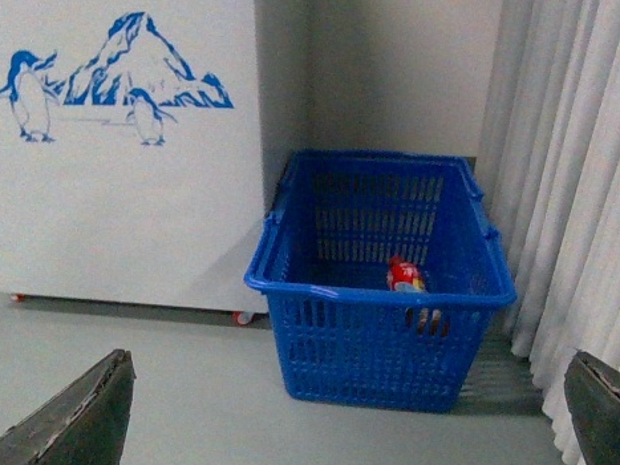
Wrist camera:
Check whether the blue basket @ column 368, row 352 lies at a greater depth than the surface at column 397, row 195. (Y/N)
N
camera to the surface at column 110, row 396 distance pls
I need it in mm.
88
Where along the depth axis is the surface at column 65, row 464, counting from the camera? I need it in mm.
76
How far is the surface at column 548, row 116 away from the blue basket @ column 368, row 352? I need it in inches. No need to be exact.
18
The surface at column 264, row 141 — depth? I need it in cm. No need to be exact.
78
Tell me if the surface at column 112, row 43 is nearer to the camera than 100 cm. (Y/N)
Y
